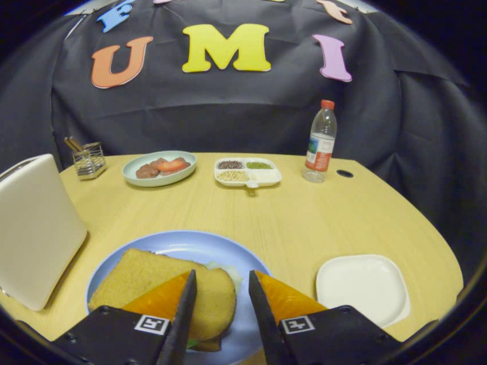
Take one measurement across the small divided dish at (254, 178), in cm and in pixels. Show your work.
True size ≈ 16.3 cm
Edges: (214, 172), (280, 172)
Apparent size = 280 - 214 = 66 px
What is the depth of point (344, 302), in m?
0.143
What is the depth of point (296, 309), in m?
0.079
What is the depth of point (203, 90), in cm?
61.4
